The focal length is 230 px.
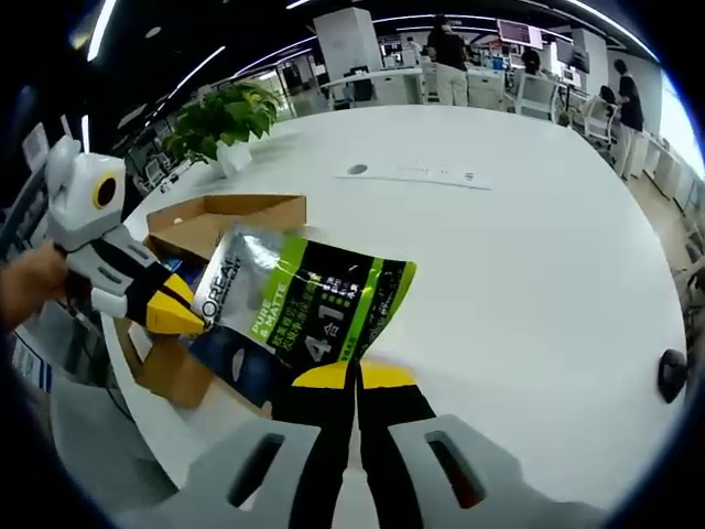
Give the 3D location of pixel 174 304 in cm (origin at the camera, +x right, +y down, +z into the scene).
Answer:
(-13.0, 3.2, 13.0)

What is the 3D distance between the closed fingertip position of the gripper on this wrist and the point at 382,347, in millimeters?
78

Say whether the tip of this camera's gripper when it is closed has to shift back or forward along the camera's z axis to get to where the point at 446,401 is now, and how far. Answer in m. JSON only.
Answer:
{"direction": "forward", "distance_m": 0.027}

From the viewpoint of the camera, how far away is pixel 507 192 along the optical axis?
30.0 centimetres

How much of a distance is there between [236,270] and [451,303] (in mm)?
195

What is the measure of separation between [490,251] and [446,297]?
0.085 metres

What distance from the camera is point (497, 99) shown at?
1.752 metres

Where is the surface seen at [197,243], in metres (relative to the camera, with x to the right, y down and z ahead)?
(-0.201, -0.023, 0.251)

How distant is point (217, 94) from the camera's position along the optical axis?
431 mm

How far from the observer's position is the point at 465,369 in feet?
0.549

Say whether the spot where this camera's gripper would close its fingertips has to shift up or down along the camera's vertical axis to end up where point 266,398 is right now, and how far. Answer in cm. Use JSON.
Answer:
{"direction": "down", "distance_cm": 3.3}

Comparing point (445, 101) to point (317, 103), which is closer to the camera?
point (445, 101)

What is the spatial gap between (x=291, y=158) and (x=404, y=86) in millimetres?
2605

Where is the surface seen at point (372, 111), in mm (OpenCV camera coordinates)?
(72, -561, 744)

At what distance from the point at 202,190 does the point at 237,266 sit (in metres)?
0.687

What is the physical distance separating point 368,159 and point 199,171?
87.8cm

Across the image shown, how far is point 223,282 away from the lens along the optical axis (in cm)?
15.7

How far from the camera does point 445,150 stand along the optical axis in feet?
1.384

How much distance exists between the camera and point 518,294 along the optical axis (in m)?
0.196

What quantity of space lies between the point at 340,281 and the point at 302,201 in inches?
7.61

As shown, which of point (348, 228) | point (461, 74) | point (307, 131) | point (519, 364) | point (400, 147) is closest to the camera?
point (519, 364)

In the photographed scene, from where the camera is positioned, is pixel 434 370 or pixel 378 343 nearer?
pixel 434 370

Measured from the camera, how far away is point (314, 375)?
8.9 cm

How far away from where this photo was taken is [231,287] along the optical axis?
15.5cm

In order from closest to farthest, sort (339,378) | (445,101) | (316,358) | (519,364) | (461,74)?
(339,378)
(316,358)
(519,364)
(461,74)
(445,101)

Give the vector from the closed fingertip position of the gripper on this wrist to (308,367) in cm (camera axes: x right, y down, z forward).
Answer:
(-3.8, 0.8, -0.1)

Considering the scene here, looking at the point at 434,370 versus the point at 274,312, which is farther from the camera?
the point at 434,370
